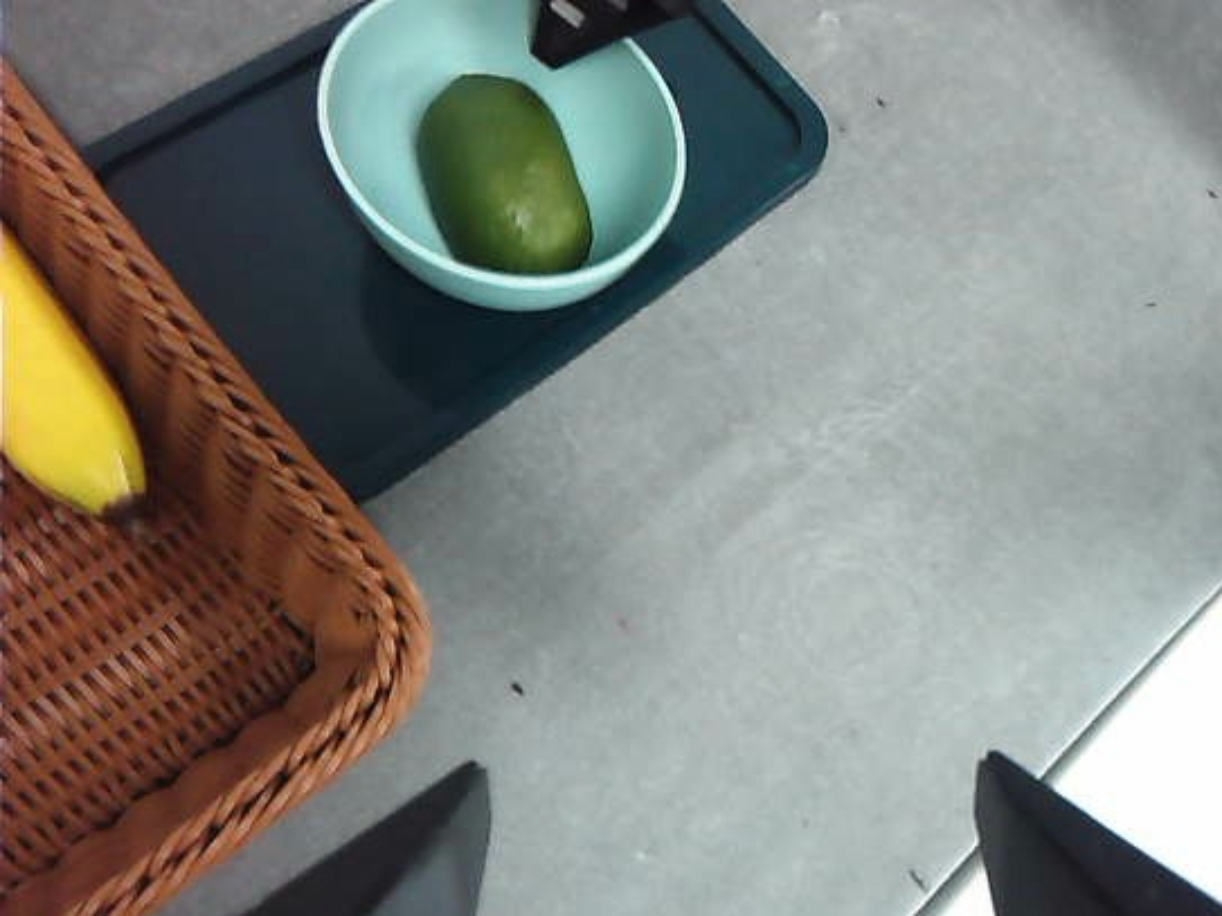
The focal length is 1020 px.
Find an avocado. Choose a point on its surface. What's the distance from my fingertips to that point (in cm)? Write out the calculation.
Where the fingertips would meet: pixel (745, 787), depth ≈ 12.3 cm
Avocado: pixel (498, 169), depth ≈ 35.8 cm
Ahead = object depth - fingertip depth = 35.8 - 12.3 = 23.5 cm
Right of the fingertips ≈ -8.4 cm
Down from the fingertips ≈ -16.0 cm
Total distance = √(ahead² + right² + down²) = √(23.5² + (-8.4)² + (-16.0)²) = 29.6 cm
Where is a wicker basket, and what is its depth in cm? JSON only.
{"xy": [203, 669], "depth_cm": 33.0}
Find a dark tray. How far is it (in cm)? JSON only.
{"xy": [376, 365], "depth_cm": 37.6}
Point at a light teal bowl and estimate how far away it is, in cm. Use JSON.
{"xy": [397, 55], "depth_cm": 36.6}
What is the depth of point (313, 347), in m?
0.372
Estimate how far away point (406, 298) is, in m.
0.385
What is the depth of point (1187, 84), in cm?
50.5
